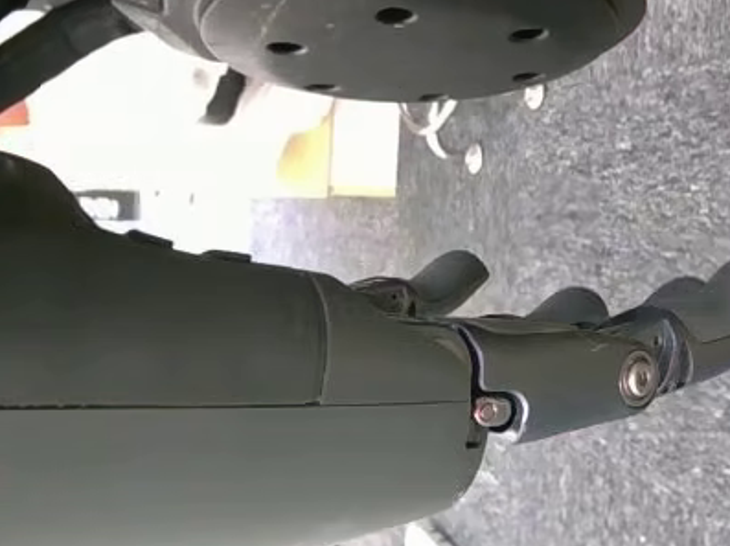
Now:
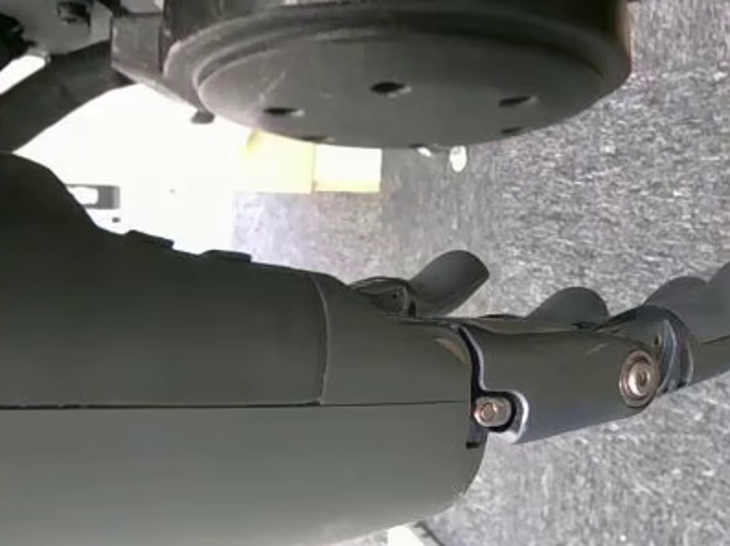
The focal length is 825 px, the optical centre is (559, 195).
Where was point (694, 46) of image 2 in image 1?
[710, 39]
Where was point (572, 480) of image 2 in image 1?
[591, 481]
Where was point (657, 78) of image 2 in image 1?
[673, 72]
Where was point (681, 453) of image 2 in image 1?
[701, 451]
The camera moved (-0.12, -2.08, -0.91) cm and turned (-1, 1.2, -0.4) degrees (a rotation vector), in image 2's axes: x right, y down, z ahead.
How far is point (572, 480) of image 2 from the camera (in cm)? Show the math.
Same point in image 1: (591, 481)
Lens distortion: small
With the camera's turn undone = (591, 481) rotated by (1, -1.2, 0.4) degrees = (572, 465)
Shift in y = 465 - 480 = -15 px
Pixels from centre = 465 - 195 = 270 px
Depth = (focal length * move down - pixels from centre * move ahead) / shift = (825 * (-2.08) - 270 * (-0.91)) / (-15) = (-1716 - (-245.7)) / (-15) = -1470.3 / (-15) = 98.0 cm
